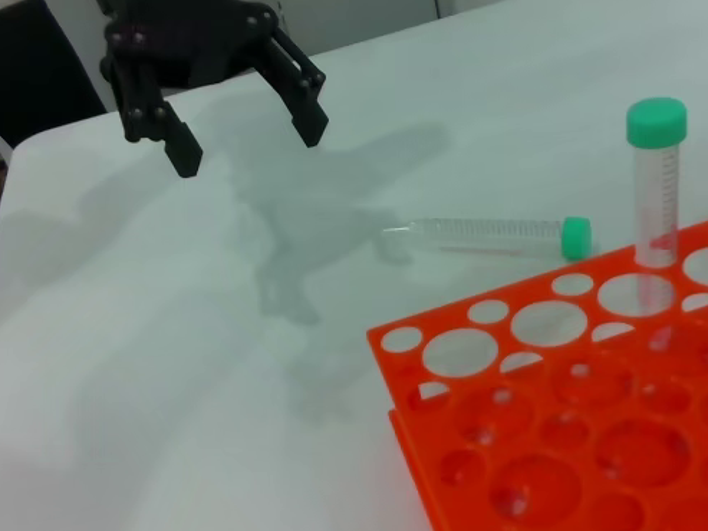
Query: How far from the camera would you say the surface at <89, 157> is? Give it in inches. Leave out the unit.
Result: 27.3
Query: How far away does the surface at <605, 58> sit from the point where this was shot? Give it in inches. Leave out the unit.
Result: 26.3
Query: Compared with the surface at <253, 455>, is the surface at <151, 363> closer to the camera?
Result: No.
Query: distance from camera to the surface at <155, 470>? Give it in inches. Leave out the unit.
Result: 15.9
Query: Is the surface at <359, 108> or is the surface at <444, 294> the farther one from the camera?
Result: surface at <359, 108>
